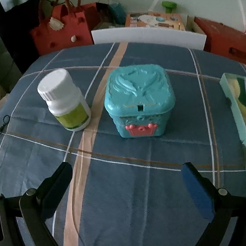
Q1. Planning a pinch grasp: is the teal lidded box at <139, 101> narrower than the 0.04 meters finger gap? Reply YES or NO.
A1. NO

Q2. Between the teal lidded box at <139, 101> and the white-capped bottle at <64, 100>, which is at greater depth?
A2. the white-capped bottle

Q3. Straight-line distance, the white-capped bottle at <64, 100> to the plaid cloth at <126, 194>?
A3. roughly 0.156 meters

Q4. How far is the plaid cloth at <126, 194> from where the picture was taken?
A4. roughly 0.171 meters

